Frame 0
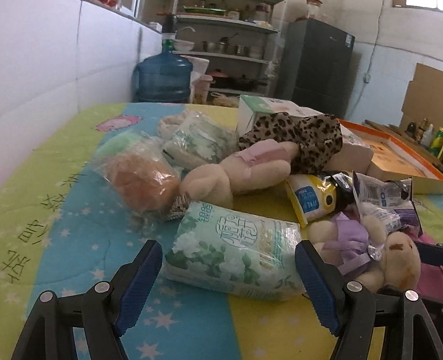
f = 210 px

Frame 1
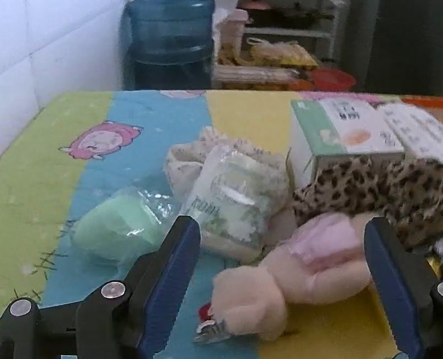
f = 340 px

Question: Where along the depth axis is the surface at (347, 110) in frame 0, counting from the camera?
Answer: about 1975 mm

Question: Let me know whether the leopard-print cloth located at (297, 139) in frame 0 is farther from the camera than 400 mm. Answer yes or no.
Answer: no

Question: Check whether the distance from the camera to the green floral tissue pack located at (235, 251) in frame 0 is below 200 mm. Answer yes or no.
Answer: yes

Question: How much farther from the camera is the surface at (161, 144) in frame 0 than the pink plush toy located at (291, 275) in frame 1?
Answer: 34 mm

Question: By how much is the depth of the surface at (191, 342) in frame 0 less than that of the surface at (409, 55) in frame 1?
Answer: 1668 mm

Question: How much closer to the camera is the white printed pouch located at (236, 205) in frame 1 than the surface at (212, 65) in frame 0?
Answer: 1795 mm

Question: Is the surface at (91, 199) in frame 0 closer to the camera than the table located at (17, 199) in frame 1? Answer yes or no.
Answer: yes

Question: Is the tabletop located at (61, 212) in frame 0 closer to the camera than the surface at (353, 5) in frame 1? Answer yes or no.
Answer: yes

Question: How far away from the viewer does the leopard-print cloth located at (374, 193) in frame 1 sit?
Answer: about 182 mm

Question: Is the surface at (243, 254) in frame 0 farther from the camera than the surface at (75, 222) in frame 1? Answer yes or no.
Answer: no

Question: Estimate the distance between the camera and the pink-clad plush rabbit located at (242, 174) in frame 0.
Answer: about 153 mm

